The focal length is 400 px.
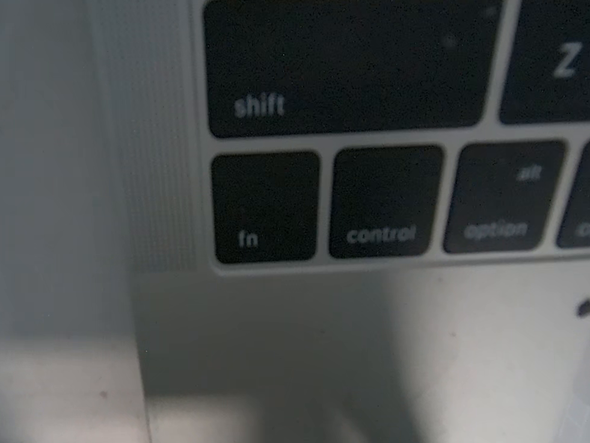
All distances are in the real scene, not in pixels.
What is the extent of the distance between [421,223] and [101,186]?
0.054m

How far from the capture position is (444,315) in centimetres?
7.8

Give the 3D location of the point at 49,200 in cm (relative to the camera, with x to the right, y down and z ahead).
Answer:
(-4.3, -0.4, 6.7)

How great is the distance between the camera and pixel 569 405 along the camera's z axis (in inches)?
3.48

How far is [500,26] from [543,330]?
0.167 feet

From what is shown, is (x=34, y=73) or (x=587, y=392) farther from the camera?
(x=587, y=392)

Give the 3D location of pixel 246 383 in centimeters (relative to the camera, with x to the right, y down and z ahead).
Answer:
(-1.0, 3.0, 7.6)

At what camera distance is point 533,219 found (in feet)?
0.245

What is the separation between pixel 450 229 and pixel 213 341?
4.5 cm

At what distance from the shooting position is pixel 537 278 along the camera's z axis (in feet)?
0.259

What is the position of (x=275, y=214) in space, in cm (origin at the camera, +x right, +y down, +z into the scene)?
(-0.4, -0.1, 6.8)

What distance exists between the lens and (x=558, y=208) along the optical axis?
0.075 m

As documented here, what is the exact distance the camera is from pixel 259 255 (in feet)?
0.230

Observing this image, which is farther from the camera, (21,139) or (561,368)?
(561,368)

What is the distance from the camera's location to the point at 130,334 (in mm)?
75

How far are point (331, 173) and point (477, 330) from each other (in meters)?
0.041

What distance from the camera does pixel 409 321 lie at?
7.7 cm

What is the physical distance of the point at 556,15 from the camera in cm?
6.6

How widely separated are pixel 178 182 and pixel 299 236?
0.071 ft

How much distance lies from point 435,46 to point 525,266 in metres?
0.039
